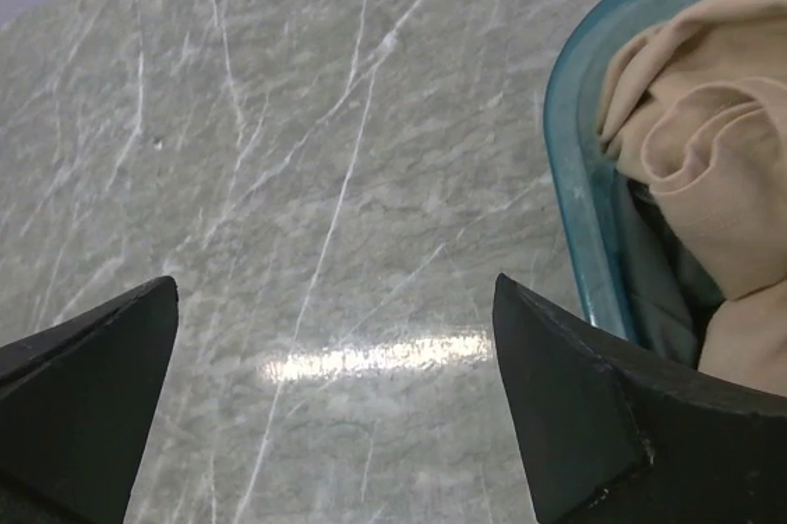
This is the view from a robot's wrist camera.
Check whether the tan cloth @ (x=692, y=123) sits less than 7 cm away from the jaw tips.
No.
